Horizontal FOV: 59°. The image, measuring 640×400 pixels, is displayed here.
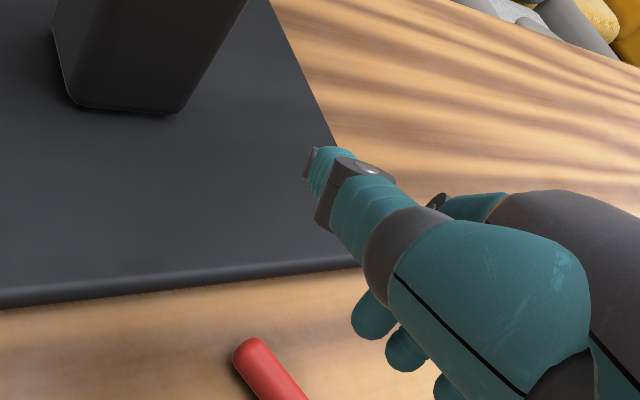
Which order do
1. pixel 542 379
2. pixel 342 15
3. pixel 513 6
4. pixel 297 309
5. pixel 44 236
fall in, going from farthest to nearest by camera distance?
pixel 513 6, pixel 342 15, pixel 297 309, pixel 44 236, pixel 542 379

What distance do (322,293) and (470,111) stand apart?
304mm

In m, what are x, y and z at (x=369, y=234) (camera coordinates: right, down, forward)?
(0.010, 0.007, 0.120)

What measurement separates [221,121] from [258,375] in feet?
0.473

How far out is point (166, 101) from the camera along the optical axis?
11.04 inches

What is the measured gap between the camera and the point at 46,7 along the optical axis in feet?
0.964

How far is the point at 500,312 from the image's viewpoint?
8.4 centimetres

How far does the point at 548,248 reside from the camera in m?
0.091

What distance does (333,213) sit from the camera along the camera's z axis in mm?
137

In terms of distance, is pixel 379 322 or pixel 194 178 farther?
pixel 194 178

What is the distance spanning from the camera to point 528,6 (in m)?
2.191

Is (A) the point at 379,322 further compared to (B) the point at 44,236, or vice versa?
(B) the point at 44,236

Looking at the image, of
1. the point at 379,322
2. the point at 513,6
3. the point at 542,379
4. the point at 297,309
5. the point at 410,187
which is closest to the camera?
the point at 542,379

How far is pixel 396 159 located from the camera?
1.378 ft

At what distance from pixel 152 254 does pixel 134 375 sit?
5.0 cm

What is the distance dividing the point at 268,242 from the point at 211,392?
0.259 feet

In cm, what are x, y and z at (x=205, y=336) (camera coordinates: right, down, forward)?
(-5.1, 6.0, 25.2)

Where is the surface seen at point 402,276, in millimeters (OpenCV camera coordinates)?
(15, 14, 103)

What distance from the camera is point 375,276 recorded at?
0.366ft

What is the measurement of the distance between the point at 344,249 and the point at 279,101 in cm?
10.7

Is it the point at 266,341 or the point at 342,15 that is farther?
the point at 342,15

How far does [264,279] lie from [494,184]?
26.8 centimetres

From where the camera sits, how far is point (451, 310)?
0.298 ft
